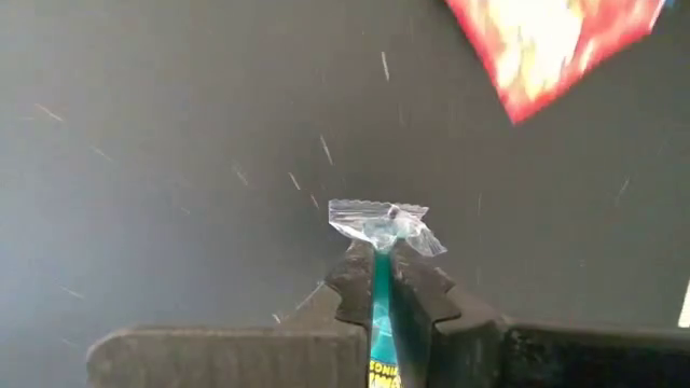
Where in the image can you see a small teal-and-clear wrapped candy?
[384, 233]

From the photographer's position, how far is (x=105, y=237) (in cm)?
14.1

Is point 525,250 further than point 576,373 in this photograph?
Yes

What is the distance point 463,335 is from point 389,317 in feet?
0.126

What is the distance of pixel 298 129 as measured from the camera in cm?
14.6

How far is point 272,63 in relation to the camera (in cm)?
14.2

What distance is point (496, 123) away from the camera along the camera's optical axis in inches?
6.11

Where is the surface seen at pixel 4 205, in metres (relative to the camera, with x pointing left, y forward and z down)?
(0.134, 0.135, 0.003)

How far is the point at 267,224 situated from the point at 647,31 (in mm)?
185

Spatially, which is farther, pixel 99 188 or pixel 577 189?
pixel 577 189

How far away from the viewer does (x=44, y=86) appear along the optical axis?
0.133m

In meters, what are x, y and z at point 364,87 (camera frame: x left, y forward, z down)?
(-0.007, 0.147, -0.046)

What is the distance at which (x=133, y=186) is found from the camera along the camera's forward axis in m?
0.140

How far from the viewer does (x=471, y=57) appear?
151 millimetres

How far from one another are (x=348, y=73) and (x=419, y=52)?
32mm

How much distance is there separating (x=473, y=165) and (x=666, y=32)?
0.111 m

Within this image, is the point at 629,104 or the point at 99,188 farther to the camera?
the point at 629,104

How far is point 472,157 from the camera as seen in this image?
15.5 centimetres
